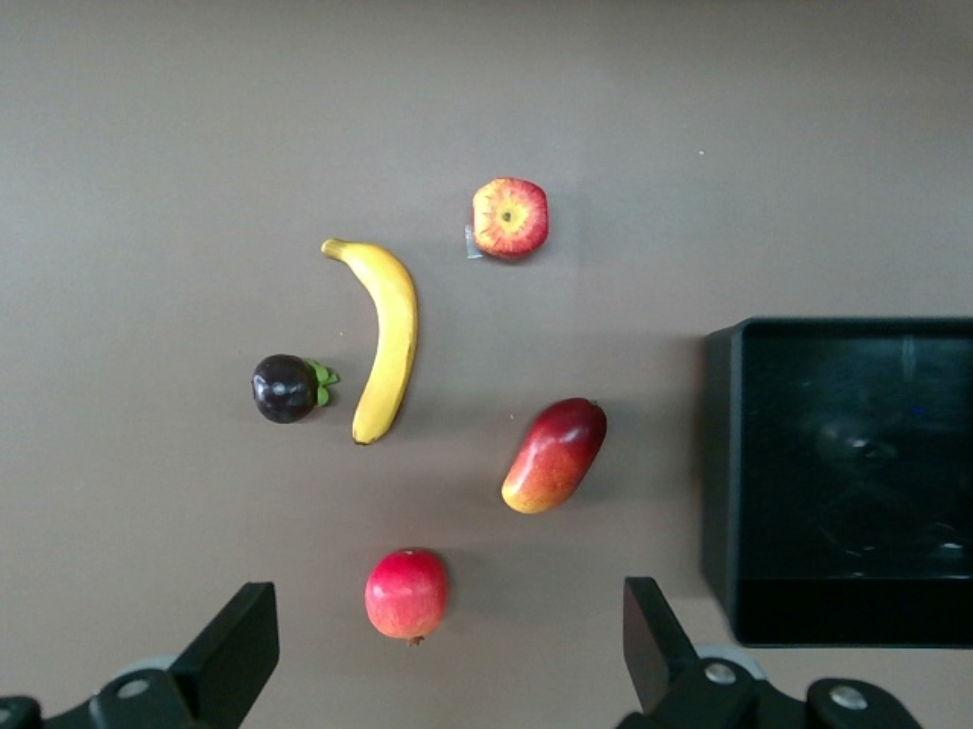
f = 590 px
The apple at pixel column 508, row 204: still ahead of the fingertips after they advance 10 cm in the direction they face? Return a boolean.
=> true
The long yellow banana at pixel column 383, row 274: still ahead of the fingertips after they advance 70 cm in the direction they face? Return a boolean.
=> false
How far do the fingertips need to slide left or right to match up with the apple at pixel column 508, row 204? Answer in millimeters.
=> right: 24 mm
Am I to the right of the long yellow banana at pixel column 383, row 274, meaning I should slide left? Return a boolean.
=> true
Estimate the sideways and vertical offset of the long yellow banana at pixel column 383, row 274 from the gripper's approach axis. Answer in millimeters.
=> left: 85 mm / up: 116 mm
